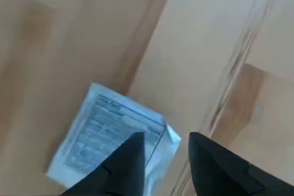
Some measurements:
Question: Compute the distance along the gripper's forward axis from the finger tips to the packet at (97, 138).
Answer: 0.8 cm

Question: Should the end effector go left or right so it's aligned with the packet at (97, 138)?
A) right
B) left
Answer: B) left

